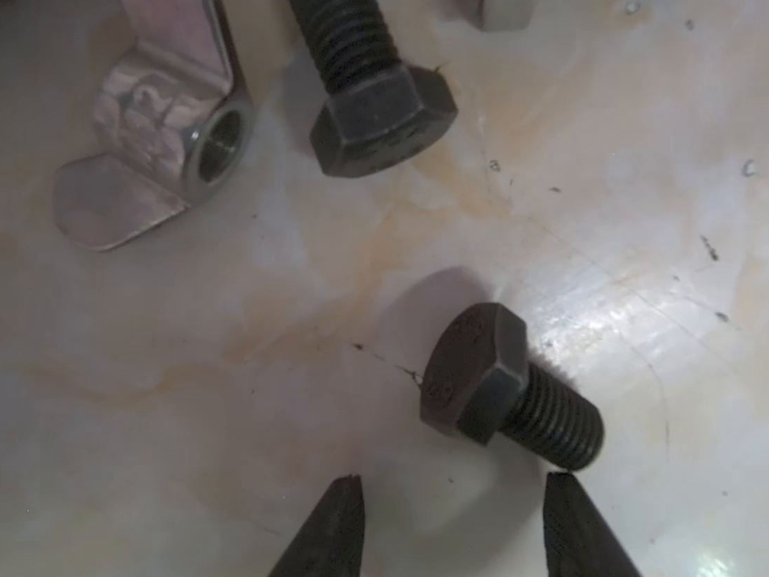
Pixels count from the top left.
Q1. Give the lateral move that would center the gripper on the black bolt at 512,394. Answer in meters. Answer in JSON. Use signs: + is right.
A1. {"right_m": 0.011}

